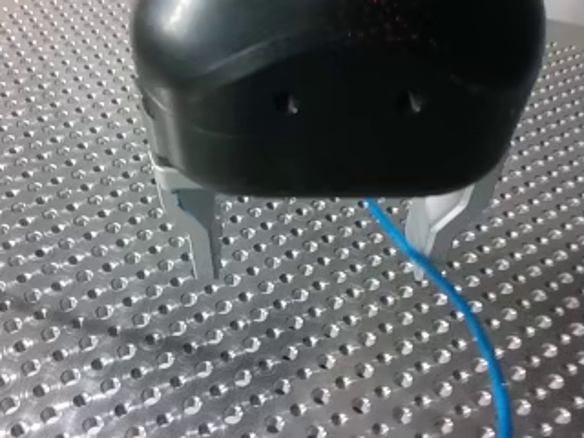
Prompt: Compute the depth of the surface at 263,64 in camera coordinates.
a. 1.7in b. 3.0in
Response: b. 3.0in

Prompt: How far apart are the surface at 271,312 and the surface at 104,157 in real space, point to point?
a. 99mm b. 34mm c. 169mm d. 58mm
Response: c. 169mm

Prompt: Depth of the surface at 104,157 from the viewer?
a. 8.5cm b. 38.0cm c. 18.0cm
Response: b. 38.0cm

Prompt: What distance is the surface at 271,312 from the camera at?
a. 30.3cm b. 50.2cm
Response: a. 30.3cm

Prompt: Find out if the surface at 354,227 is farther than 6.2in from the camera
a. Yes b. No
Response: a. Yes

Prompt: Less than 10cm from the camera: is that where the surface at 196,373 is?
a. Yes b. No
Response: b. No

